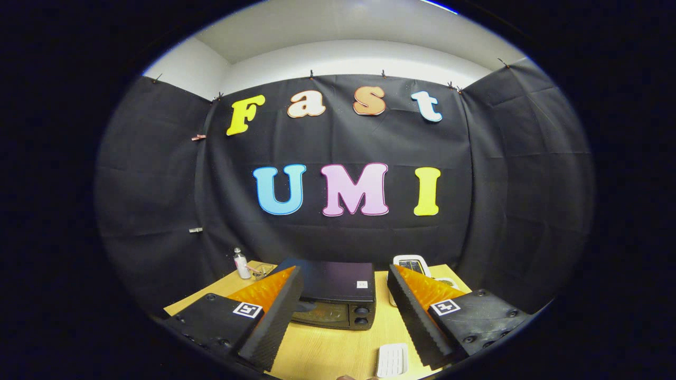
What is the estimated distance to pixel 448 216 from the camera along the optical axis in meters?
0.910

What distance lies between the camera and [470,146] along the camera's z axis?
90.0 cm

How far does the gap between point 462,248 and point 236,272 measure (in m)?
1.415

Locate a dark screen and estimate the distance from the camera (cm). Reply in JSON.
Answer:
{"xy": [412, 264], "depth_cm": 55.6}

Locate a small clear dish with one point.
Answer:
(262,271)

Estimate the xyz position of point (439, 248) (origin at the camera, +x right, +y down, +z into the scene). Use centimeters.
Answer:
(59.7, 36.9, 91.2)

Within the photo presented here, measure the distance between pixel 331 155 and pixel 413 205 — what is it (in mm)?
552

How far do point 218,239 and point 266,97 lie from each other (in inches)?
45.98

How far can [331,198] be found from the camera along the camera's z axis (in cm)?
93.2

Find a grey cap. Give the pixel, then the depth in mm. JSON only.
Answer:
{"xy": [237, 250], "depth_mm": 673}

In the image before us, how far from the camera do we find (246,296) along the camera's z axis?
0.080 meters

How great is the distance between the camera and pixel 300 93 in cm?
92.0

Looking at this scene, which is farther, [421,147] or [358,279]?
[421,147]

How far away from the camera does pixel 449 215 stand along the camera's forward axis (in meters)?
0.910

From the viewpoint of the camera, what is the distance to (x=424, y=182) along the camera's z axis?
0.913 metres

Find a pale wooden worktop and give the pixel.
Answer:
(322, 351)

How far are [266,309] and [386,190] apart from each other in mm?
902

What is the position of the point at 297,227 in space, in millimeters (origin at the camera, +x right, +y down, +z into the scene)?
(-257, 194, 935)

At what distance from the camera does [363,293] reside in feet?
1.182

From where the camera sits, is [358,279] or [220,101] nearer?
[358,279]

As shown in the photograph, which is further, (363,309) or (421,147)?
(421,147)
